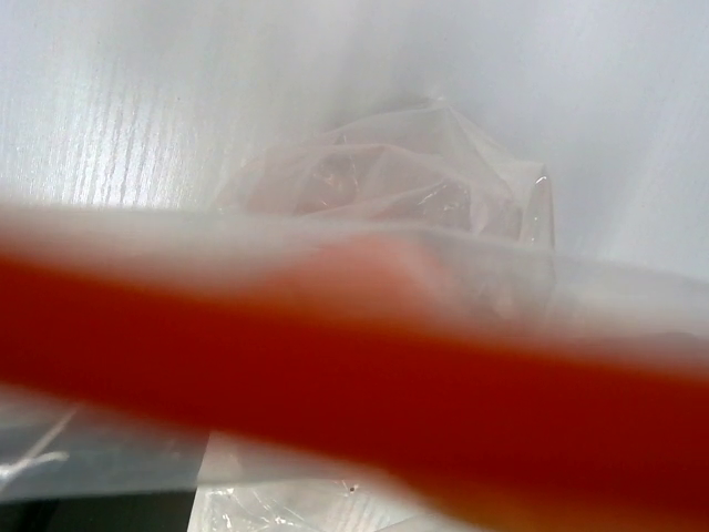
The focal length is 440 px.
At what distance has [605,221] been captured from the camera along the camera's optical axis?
0.547ft

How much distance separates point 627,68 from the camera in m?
0.155

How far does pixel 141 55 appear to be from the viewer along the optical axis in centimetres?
15.4

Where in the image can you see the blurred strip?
(332, 377)

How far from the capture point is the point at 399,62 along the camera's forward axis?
155 mm

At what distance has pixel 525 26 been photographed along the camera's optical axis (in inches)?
5.99

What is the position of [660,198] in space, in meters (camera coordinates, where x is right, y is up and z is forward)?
(0.118, 0.027, 0.165)

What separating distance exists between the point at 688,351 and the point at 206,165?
201 millimetres

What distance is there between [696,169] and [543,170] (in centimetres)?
5.8

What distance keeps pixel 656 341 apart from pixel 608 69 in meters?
0.106

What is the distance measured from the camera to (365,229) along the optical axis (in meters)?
0.161

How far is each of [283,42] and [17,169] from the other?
0.111 m

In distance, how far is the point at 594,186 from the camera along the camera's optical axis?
164 mm

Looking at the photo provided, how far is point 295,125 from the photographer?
0.160 m

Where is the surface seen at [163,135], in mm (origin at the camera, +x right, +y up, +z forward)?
(-71, 50, 160)
